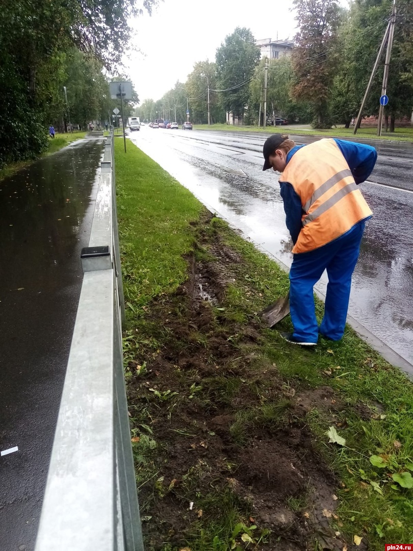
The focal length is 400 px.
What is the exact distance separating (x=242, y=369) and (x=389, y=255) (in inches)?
151

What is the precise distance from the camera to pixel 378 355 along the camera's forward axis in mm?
3434

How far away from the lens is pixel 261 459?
2285 mm

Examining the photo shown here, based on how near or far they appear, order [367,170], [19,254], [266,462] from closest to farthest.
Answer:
[266,462]
[367,170]
[19,254]

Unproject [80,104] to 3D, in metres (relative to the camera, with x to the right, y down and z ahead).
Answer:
(-15.34, -20.81, 49.31)

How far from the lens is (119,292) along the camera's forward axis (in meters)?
3.04

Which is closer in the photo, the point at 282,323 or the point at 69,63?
the point at 282,323

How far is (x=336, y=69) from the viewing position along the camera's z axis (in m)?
43.5

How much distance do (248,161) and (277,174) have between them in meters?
3.32

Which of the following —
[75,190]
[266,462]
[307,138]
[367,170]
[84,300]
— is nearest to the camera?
[84,300]

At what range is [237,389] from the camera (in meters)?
2.89

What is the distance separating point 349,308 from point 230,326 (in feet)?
4.87

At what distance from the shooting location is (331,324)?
3572 mm

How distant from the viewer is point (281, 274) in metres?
5.07

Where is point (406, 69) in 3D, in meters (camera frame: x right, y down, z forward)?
(16.22, -16.72, 32.75)

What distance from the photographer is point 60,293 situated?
4.52 m

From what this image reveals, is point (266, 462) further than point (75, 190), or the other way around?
point (75, 190)

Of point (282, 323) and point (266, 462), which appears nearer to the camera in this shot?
point (266, 462)

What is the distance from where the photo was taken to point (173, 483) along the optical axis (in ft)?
7.11

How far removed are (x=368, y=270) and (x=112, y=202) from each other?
3.61 metres

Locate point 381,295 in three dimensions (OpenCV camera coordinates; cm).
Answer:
(204, 23, 471)

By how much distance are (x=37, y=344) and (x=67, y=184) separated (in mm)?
8982

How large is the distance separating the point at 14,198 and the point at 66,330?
712 cm
